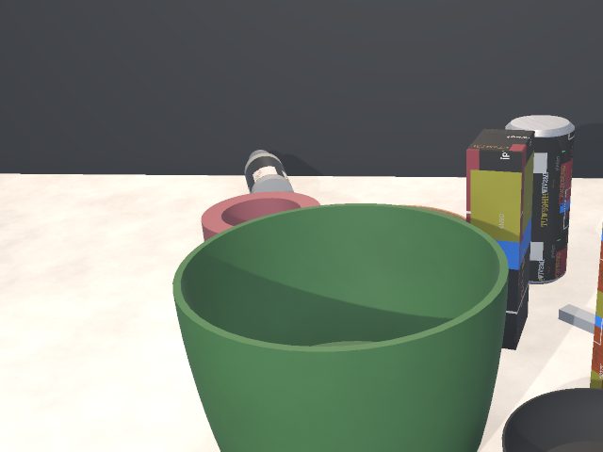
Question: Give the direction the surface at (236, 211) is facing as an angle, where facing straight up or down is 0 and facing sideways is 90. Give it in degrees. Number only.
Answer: 90

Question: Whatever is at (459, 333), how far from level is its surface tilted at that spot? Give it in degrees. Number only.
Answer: 89

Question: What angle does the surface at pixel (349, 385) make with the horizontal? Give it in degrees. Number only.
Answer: 87

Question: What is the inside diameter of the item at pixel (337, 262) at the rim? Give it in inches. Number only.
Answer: 7.3

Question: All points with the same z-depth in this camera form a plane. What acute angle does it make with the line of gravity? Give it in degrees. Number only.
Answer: 22

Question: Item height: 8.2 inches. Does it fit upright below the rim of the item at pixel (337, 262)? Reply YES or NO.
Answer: NO

